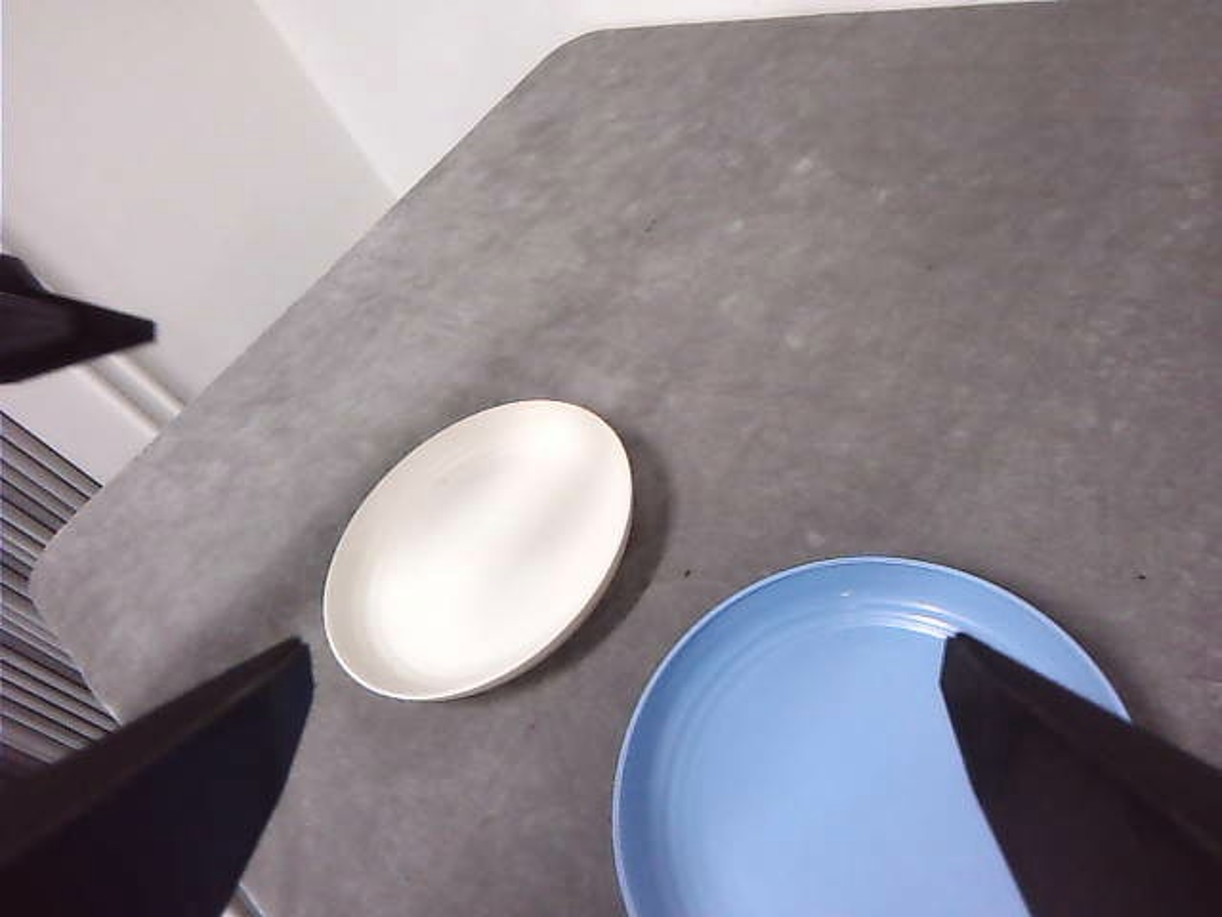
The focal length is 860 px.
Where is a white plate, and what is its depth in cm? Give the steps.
Location: (485, 545)
Endpoints: (354, 677), (607, 425)
Apparent span = √((607 − 354)² + (677 − 425)²) = 357 px
Physical span ≈ 19.7 cm
Distance = focal length × physical span ÷ apparent span = 860 × 19.7 ÷ 357 = 47.5 cm
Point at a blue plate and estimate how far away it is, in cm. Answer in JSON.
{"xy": [791, 782], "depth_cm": 35.5}
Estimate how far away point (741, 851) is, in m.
0.347
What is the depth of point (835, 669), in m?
0.374
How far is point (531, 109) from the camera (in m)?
0.879
